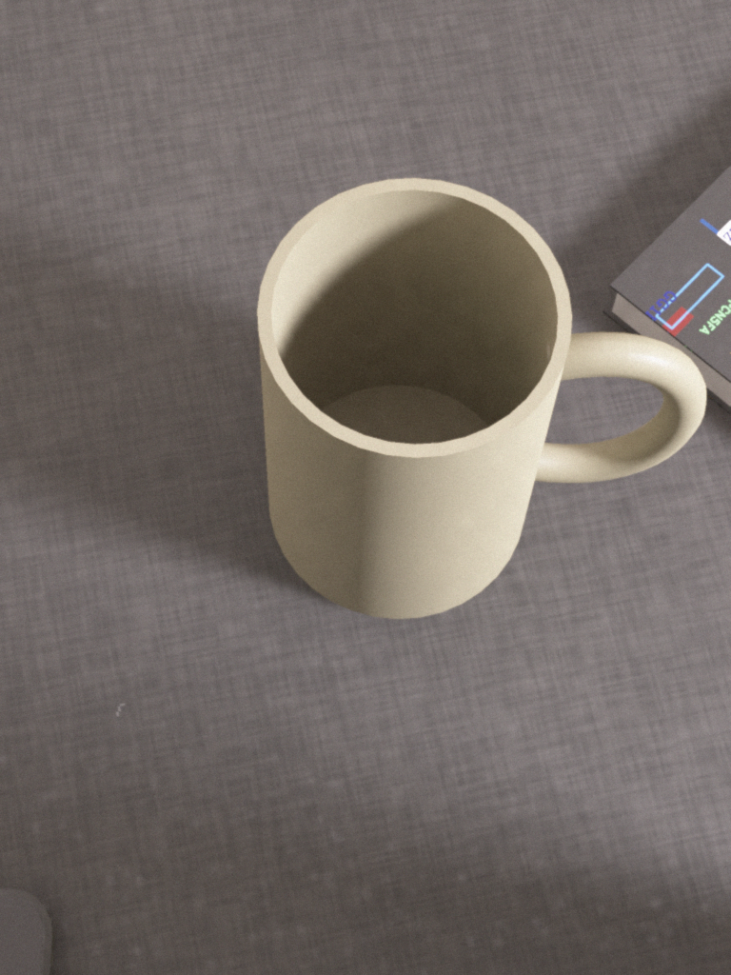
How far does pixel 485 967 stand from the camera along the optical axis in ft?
1.534

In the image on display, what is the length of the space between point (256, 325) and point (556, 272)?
130 millimetres

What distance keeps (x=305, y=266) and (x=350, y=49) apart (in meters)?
0.151

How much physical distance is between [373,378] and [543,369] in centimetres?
7.9

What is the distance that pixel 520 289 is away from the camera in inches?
17.59

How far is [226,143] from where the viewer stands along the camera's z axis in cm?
55.5

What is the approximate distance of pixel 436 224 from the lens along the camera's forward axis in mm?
445

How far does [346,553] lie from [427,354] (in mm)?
66

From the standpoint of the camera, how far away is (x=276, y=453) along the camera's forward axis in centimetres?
45.2

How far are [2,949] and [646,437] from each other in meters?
0.195

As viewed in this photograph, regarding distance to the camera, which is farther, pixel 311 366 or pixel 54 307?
pixel 54 307

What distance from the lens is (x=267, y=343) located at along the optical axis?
0.416 meters

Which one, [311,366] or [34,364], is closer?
[311,366]

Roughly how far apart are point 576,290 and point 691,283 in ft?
0.109

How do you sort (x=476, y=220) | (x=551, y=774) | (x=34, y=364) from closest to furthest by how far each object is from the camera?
(x=476, y=220) → (x=551, y=774) → (x=34, y=364)

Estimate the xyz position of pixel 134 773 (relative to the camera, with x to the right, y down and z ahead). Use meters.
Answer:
(-0.057, 0.071, 0.484)

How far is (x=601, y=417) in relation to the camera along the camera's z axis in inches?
20.65

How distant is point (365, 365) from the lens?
50.9cm

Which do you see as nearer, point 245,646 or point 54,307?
point 245,646

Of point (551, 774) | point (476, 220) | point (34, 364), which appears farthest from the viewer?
point (34, 364)

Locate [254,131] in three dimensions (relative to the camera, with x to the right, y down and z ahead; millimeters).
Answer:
(-32, -101, 557)

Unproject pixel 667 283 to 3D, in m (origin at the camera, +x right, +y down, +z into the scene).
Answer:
(0.081, -0.055, 0.523)

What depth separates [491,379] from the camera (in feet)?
1.627
